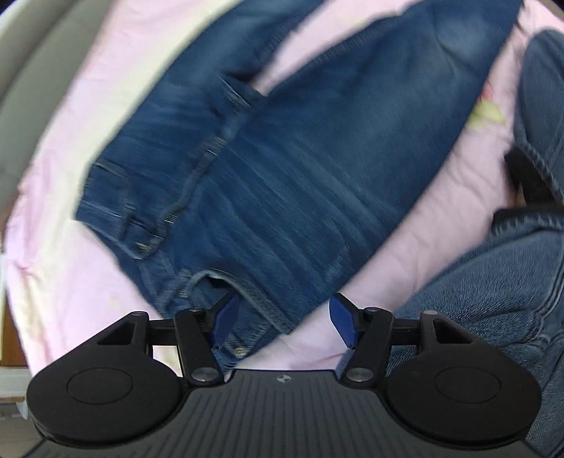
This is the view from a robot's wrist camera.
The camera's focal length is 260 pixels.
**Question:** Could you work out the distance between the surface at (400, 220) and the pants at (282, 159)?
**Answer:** 13.3 cm

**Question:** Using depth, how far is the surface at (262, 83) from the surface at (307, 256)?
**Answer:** 24.0 cm

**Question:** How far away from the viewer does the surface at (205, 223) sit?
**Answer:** 27.8 cm

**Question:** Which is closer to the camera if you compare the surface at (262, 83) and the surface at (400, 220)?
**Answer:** the surface at (400, 220)

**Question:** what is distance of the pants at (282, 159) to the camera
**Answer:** 26.6 cm

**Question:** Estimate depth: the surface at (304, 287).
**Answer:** 23.2 cm

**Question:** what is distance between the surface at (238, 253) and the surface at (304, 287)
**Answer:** 7.1 cm

